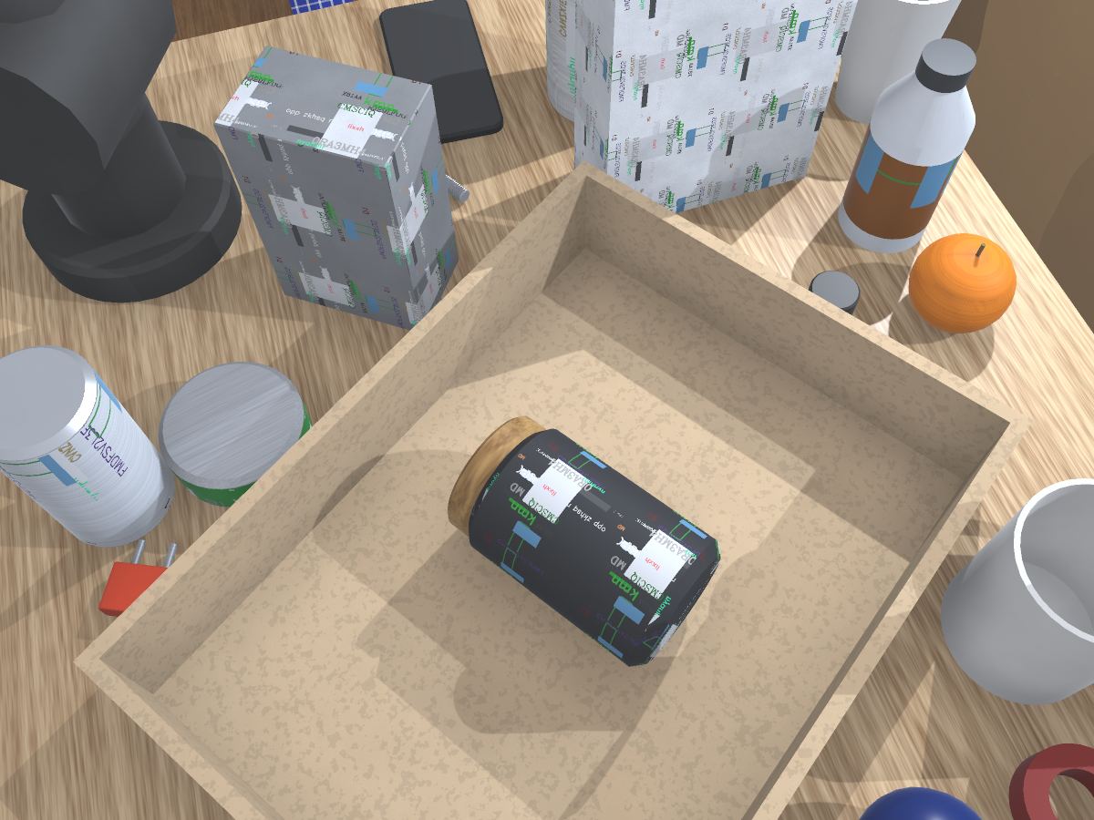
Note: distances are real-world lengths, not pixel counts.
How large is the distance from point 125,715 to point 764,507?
373 millimetres

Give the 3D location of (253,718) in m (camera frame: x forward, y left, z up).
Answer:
(0.537, 0.156, -0.164)

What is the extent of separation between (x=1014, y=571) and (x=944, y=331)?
0.213 meters

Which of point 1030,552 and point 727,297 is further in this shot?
point 727,297

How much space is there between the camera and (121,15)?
22.00 inches

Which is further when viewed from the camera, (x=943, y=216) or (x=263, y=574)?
(x=943, y=216)

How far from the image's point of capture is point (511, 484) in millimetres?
515

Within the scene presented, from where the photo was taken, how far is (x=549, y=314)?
0.660m

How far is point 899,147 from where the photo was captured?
23.77 inches

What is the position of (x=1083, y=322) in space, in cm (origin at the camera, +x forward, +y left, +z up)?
(65.3, -34.7, 5.6)

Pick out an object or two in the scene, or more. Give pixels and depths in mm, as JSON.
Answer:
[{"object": "jar", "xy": [583, 538], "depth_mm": 501}, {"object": "can", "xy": [230, 428], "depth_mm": 586}]

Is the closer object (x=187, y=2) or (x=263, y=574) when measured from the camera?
(x=263, y=574)

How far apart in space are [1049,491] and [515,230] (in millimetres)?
321

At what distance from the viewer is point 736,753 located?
0.524 m

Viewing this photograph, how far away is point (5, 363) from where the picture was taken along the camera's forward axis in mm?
508

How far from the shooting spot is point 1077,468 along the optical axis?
1.976ft

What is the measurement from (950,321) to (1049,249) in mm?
480

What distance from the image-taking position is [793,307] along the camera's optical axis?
583mm
